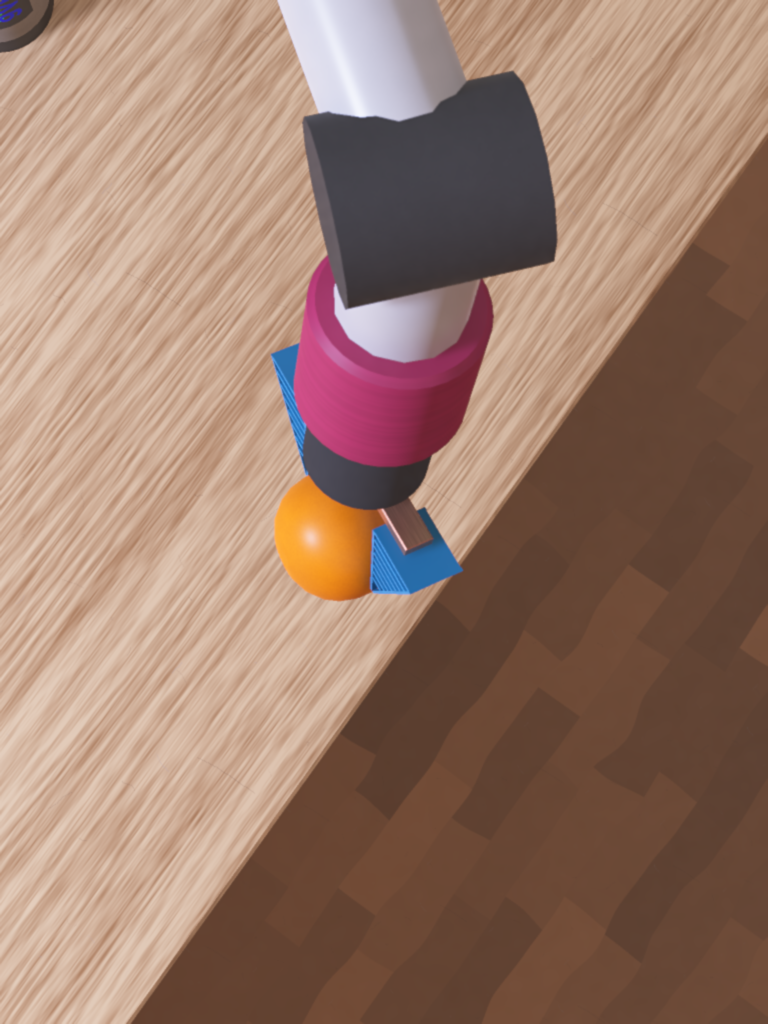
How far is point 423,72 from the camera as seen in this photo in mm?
590

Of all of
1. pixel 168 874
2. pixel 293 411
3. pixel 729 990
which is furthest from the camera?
pixel 729 990

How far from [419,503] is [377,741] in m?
0.907

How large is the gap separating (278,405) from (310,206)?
0.384ft

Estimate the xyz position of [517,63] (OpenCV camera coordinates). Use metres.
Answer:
(0.077, -0.260, 1.033)

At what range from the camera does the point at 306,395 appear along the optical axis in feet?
2.316

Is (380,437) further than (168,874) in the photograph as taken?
No

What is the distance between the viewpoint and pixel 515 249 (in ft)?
1.962

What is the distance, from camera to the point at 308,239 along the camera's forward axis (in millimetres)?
1015

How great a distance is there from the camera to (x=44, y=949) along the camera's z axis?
3.143 ft

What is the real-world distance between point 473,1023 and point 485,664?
37.0 centimetres

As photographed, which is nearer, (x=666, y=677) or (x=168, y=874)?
(x=168, y=874)

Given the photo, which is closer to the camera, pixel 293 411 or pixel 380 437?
pixel 380 437

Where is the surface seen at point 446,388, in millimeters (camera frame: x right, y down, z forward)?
(24, -47, 672)

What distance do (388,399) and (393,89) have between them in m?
0.127

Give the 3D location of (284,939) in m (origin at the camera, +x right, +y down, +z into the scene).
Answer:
(-0.103, 0.442, 1.840)

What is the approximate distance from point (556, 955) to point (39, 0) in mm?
1194

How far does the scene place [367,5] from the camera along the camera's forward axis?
587 millimetres

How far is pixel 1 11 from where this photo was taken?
0.970 m

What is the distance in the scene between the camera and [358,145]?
0.584 m

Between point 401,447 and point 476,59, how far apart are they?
40.7 cm

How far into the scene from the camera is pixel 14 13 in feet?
3.211

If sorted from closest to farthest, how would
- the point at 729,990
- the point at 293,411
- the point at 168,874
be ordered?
the point at 293,411 → the point at 168,874 → the point at 729,990
